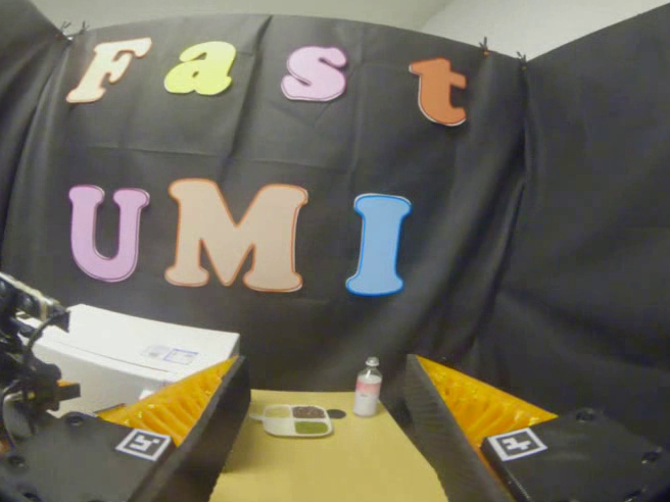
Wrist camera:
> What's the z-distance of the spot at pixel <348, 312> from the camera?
94.2 cm
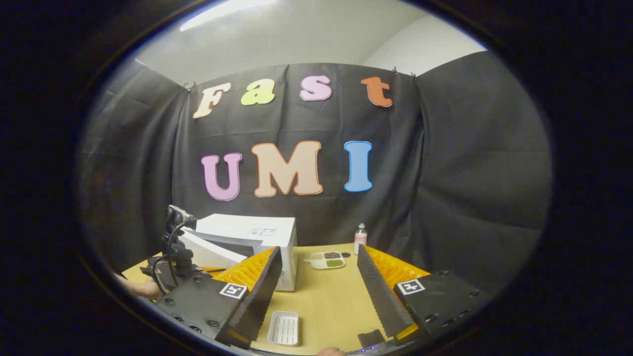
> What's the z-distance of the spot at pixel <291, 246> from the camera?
49.4 cm
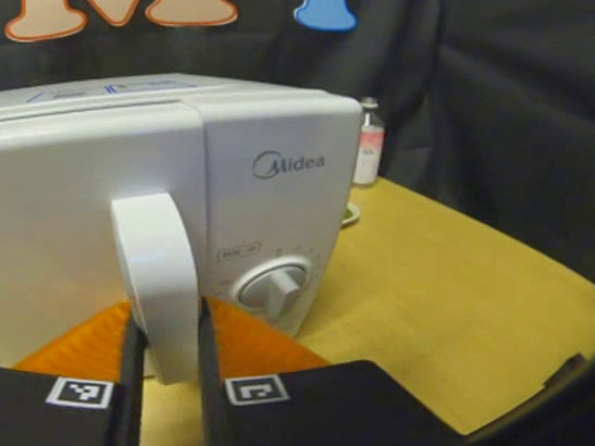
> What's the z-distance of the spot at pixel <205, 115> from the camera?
10.7 cm
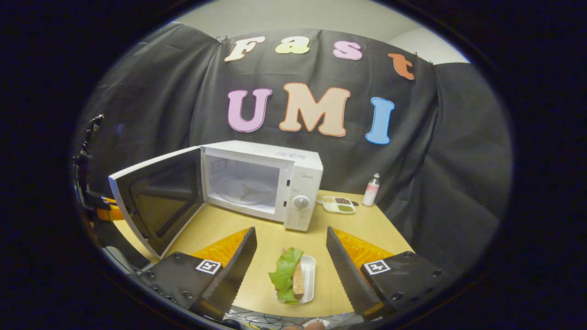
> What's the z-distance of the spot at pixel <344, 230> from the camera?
51.8 cm
